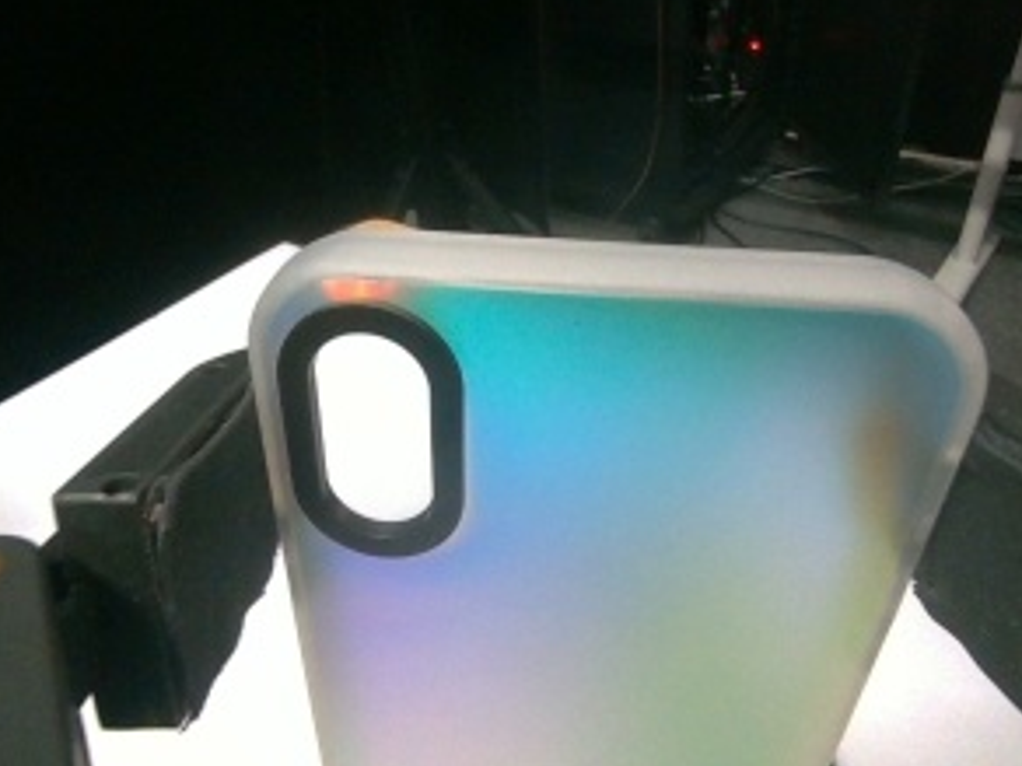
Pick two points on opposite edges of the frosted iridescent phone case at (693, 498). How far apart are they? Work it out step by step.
True size ≈ 6.7 cm
Edges: (274, 498), (943, 498)
Size in pixels = 943 - 274 = 669 px
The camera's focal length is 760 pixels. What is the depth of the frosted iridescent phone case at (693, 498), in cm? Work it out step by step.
Depth = focal length × true size / size in pixels = 760 × 6.7 / 669 = 7.6 cm
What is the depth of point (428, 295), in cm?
6.7
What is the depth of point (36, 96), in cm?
103.3
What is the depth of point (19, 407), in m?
0.491
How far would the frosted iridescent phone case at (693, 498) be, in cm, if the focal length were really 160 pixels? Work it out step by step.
Depth = focal length × true size / size in pixels = 160 × 6.7 / 669 = 1.6 cm
